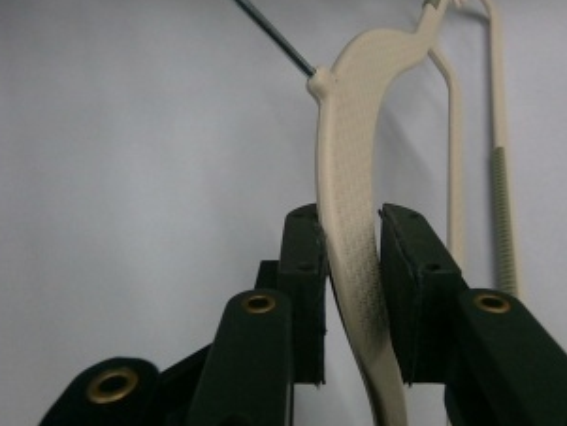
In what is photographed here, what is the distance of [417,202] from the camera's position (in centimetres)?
17.8

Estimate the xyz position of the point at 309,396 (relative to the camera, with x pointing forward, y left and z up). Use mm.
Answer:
(130, -9, -59)

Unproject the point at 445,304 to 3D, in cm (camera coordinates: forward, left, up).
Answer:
(7.2, -3.0, -1.7)

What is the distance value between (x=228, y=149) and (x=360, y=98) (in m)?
0.086

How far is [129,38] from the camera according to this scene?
20.5 centimetres

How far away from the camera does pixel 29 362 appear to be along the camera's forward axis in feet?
0.415

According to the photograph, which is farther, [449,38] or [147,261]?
[449,38]

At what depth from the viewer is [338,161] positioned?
92 mm

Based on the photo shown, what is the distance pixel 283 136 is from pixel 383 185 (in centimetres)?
5.0

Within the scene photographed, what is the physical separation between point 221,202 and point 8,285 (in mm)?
74

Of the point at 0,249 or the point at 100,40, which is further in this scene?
the point at 100,40

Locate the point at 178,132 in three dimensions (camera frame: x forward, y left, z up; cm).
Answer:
(18.0, 4.5, 3.4)

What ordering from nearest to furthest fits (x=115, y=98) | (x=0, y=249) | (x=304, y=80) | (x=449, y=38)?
(x=0, y=249) < (x=115, y=98) < (x=304, y=80) < (x=449, y=38)

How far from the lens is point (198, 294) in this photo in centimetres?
14.4

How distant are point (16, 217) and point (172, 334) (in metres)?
0.070

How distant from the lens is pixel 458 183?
0.187 meters

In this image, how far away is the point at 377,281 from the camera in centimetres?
9.2

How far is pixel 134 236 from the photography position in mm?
152

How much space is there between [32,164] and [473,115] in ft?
0.682

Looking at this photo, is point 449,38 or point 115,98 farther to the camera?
point 449,38

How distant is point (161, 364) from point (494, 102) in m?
0.214

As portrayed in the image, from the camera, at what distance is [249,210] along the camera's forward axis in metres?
0.164

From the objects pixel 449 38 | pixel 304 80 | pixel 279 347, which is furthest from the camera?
pixel 449 38
